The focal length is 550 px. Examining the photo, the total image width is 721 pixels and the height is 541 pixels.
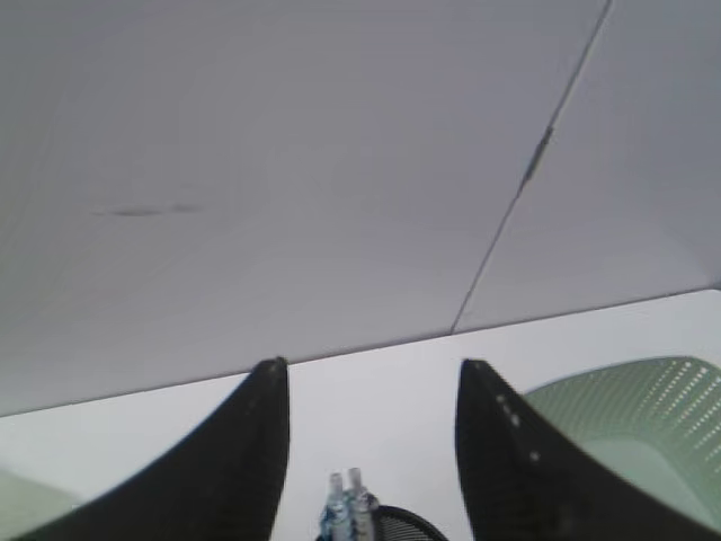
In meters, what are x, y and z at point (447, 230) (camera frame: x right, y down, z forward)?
(0.065, -0.014, 0.416)

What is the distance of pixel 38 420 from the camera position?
370 millimetres

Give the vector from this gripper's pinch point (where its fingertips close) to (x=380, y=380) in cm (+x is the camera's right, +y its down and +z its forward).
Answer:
(1.3, 7.5, 32.9)

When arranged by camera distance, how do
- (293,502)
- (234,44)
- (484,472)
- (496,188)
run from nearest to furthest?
(484,472)
(234,44)
(293,502)
(496,188)

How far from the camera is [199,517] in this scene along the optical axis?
0.065 meters

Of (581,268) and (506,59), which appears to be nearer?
(506,59)

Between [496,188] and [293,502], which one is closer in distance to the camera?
[293,502]

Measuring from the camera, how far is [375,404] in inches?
16.99

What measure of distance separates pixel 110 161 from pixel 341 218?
0.474ft

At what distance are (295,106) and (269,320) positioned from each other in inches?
6.91

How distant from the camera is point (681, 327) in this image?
0.595 metres

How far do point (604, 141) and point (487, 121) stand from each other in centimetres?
11.5

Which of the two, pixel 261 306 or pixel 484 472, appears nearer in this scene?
pixel 484 472

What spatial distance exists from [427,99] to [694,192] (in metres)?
0.324

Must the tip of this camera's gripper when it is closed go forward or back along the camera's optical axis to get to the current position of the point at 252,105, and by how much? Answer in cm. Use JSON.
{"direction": "forward", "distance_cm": 16.5}

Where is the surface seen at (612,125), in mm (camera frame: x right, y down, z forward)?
(181, -89, 403)

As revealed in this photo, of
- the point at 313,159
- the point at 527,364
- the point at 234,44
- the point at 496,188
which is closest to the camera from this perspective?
the point at 234,44

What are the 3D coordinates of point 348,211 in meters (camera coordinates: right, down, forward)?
(-0.008, -0.025, 0.364)

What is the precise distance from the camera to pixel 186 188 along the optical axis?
0.999 ft

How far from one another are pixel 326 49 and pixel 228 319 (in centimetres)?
20.2

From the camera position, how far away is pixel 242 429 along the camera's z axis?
0.286ft

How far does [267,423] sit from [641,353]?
54.4 centimetres

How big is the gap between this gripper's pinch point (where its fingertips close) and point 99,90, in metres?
0.207

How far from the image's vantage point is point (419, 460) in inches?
15.87

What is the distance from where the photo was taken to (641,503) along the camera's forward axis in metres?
0.069

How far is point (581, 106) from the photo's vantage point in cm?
37.8

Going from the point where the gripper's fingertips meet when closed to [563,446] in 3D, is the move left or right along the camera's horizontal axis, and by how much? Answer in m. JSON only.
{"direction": "right", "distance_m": 0.028}
